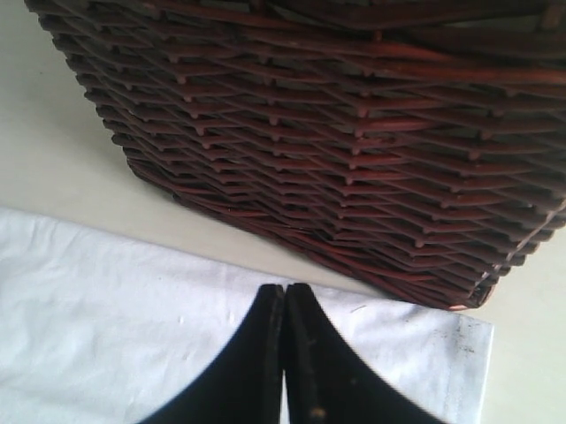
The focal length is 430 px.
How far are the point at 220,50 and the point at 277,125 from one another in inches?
1.76

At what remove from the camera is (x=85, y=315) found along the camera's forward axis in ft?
0.997

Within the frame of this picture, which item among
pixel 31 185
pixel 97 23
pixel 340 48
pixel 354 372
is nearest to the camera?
pixel 354 372

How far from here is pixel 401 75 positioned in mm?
139

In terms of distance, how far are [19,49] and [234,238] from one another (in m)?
0.329

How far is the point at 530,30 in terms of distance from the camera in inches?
4.74

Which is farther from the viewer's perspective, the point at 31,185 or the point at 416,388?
the point at 31,185

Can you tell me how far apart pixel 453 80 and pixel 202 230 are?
24.0cm

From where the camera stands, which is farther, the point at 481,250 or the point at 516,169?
the point at 481,250

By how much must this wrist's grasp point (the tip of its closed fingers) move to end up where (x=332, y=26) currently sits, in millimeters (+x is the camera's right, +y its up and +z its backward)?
(15, 88, -20)

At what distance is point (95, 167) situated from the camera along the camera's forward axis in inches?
14.73

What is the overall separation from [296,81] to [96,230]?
23.7cm

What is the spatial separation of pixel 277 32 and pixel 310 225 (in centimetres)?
15.3

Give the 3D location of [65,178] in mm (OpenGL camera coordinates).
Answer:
(-181, 13, -368)

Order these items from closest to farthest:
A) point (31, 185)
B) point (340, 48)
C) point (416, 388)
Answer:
point (340, 48), point (416, 388), point (31, 185)

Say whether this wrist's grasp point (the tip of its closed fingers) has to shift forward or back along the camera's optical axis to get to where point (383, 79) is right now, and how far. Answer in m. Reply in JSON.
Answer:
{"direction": "forward", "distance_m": 0.031}

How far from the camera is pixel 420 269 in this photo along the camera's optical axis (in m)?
0.264

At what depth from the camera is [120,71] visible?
22.7cm

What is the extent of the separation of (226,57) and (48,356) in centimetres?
23.8

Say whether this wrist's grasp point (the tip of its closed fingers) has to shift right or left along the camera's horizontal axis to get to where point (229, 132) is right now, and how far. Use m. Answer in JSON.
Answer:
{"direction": "left", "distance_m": 0.028}

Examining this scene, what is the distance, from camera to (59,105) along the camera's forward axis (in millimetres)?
415

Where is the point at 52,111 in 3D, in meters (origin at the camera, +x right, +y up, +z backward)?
(-0.214, 0.078, -0.411)

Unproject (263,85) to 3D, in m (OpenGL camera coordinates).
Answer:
(-0.007, 0.046, -0.183)

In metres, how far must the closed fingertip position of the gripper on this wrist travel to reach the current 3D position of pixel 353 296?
0.193

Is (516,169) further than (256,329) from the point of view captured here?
Yes

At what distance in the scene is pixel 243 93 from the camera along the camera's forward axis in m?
0.191

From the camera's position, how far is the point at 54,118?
1.334ft
